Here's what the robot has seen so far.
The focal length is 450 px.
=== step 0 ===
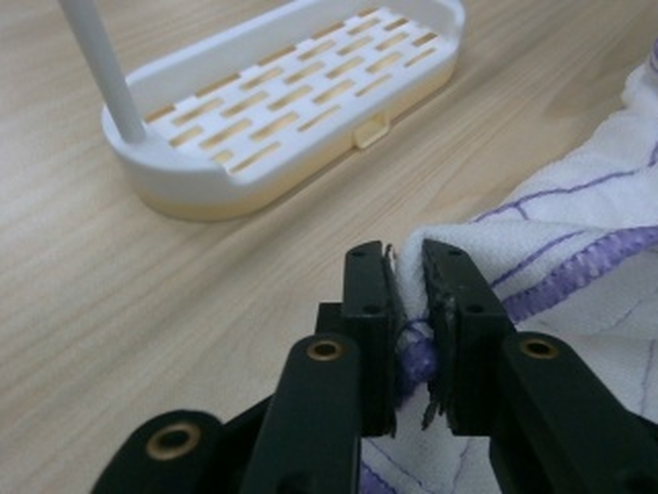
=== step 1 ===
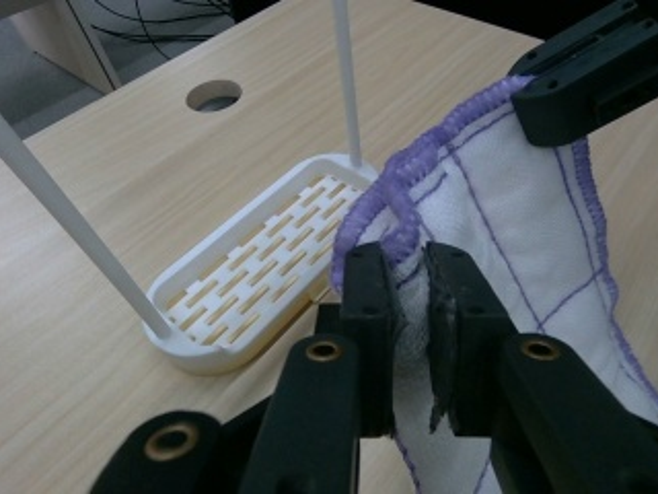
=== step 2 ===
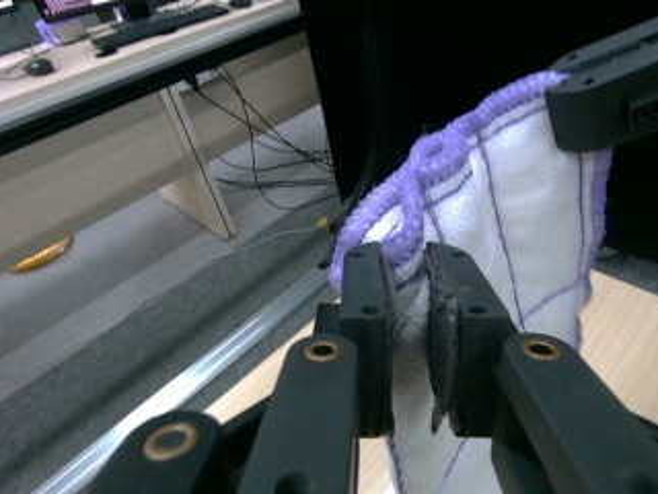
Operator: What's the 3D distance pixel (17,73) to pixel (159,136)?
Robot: 0.387 m
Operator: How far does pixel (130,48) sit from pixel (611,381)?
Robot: 1.424 m
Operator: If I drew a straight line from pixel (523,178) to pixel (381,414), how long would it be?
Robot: 0.092 m
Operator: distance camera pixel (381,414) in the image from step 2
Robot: 0.075 m
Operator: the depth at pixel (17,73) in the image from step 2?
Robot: 1.318 m
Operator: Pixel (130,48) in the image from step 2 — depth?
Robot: 1.323 m
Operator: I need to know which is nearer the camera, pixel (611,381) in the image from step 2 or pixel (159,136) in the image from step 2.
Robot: Pixel (611,381) in the image from step 2
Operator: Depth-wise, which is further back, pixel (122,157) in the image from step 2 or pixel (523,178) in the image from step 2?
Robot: Pixel (122,157) in the image from step 2
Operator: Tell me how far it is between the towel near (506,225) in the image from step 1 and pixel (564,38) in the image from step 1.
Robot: 0.060 m
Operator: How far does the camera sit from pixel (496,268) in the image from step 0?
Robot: 0.095 m
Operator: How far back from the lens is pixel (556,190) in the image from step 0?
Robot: 0.121 m
